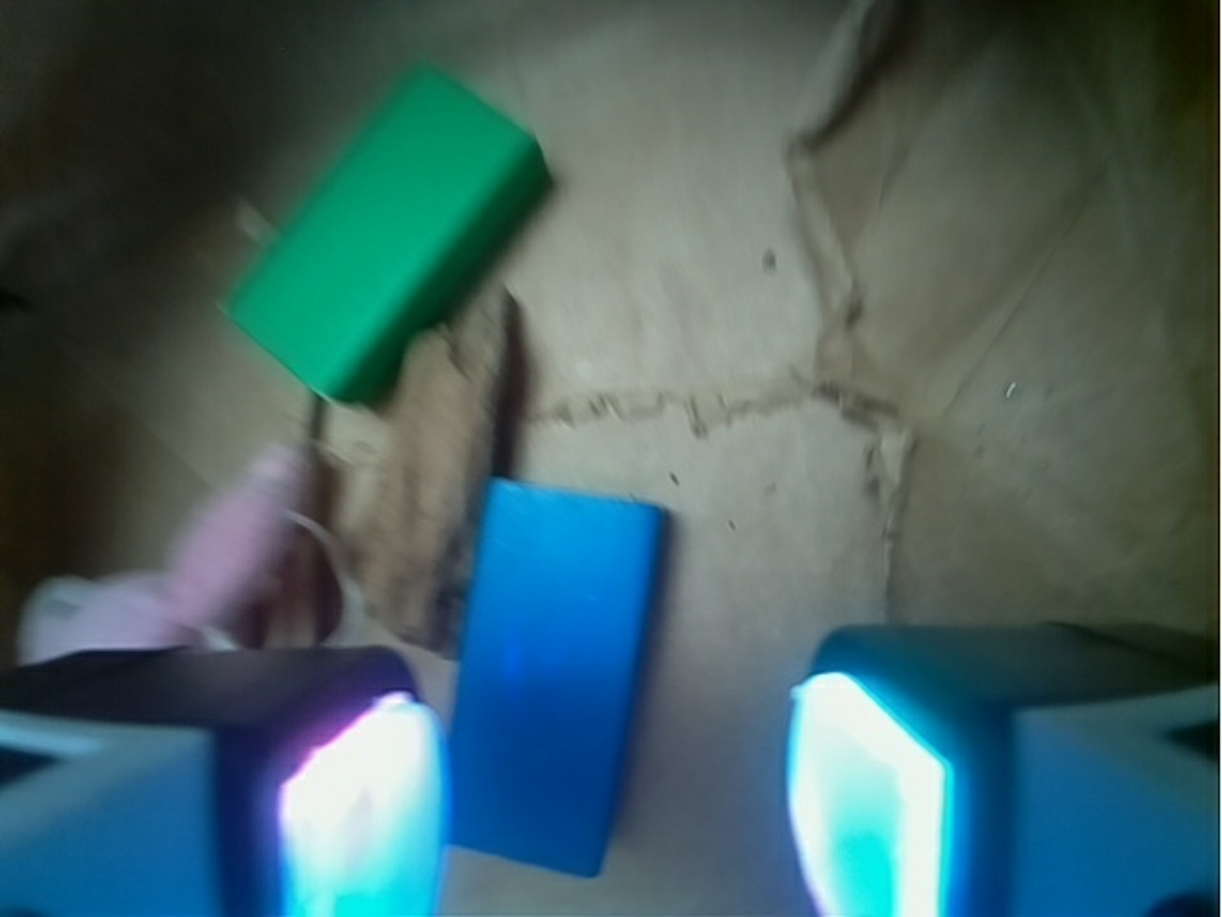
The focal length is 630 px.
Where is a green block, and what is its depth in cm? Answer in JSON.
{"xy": [392, 230], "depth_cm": 11.3}
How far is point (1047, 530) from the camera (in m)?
0.10
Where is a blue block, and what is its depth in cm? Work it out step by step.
Pixel: (554, 673)
Endpoints: (518, 859), (583, 493)
Size in the image = sqrt((583 - 518)^2 + (859 - 493)^2) = 372 px
Real size: about 6.1 cm
Distance = focal length * real size / size in the image = 630 * 6.1 / 372 = 10.3 cm
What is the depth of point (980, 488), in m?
0.10
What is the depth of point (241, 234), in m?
0.14
